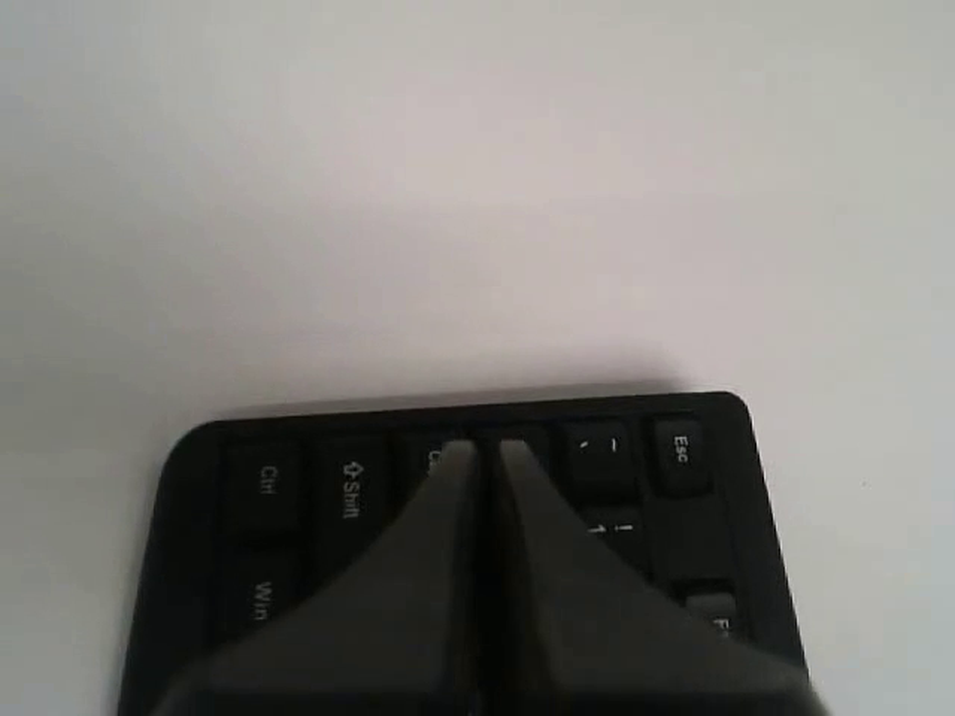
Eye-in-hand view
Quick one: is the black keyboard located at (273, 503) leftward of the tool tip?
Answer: Yep.
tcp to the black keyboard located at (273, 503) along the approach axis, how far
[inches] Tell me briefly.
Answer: I'd say 1.5 inches.
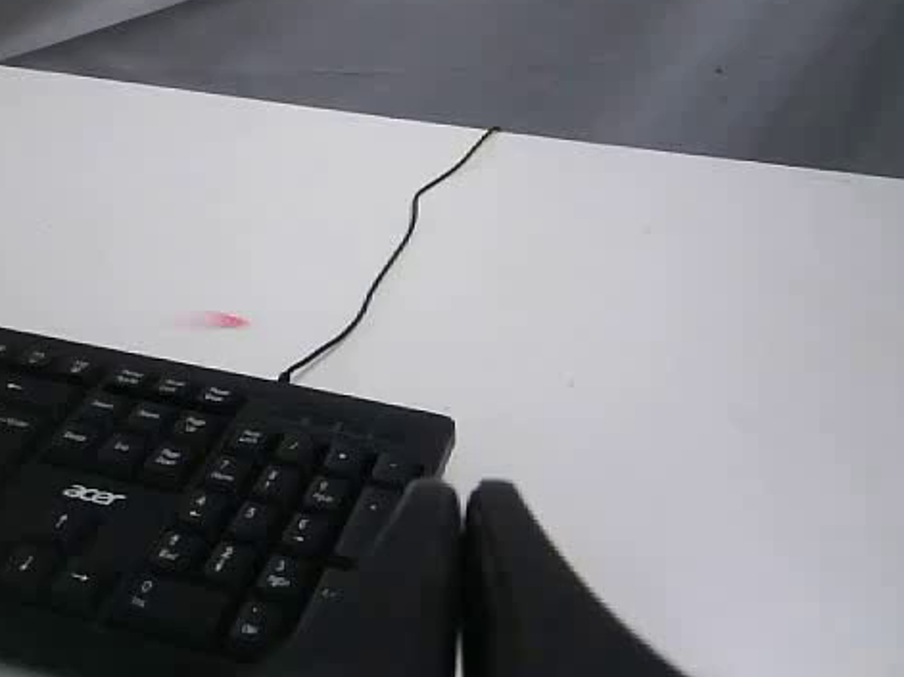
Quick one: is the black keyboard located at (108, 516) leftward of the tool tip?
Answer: Yep.
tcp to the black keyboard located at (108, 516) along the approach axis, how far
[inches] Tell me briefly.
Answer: I'd say 7.2 inches.
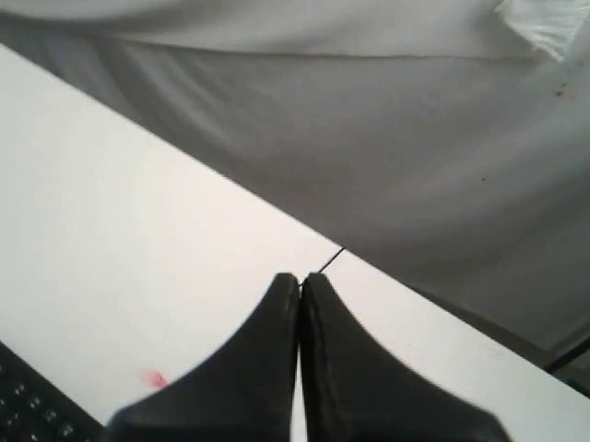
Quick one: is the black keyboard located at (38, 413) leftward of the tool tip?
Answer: Yep.
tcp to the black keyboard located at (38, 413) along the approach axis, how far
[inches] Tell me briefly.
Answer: I'd say 8.0 inches.
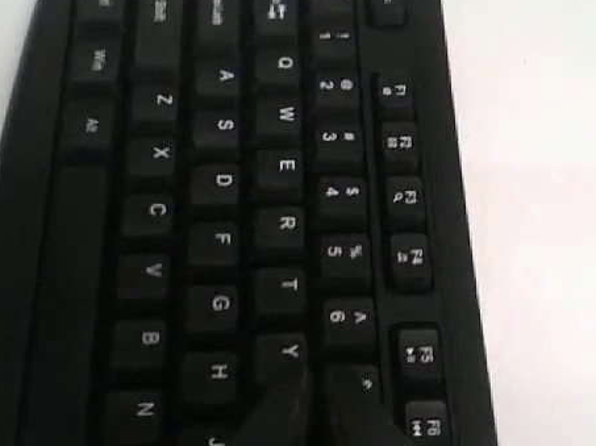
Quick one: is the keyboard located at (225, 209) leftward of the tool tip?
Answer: Yep.
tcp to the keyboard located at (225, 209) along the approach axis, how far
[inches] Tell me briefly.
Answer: I'd say 3.3 inches.
